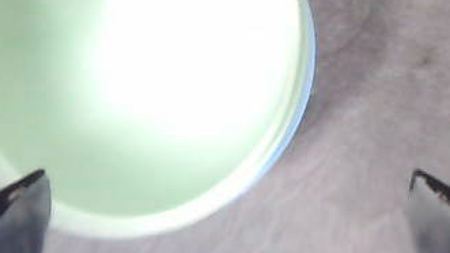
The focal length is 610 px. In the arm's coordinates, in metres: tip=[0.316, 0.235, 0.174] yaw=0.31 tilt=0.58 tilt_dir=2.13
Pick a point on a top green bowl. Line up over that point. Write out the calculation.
Top green bowl: pixel (131, 34)
Where the gripper would land: (281, 186)
Offset right in the image ≈ -0.069 m
Offset up in the image ≈ 0.069 m
Image right, in the arm's axes = (cos(yaw), sin(yaw)) = (cos(0.31), sin(0.31)) = (0.952, 0.305)
Image up, in the arm's axes = (-sin(yaw), cos(yaw)) = (-0.305, 0.952)
Move = offset right · image right + offset up · image up = -0.069 · (0.952, 0.305) + 0.069 · (-0.305, 0.952) = (-0.087, 0.045) m
New position = tip + move = (0.316, 0.235) + (-0.087, 0.045) = (0.229, 0.280) m
Length of the move = √((-0.087)² + 0.045²) = 0.098 m
Lined up already (within 0.02 m)? 0.098 ≥ 0.02, so no
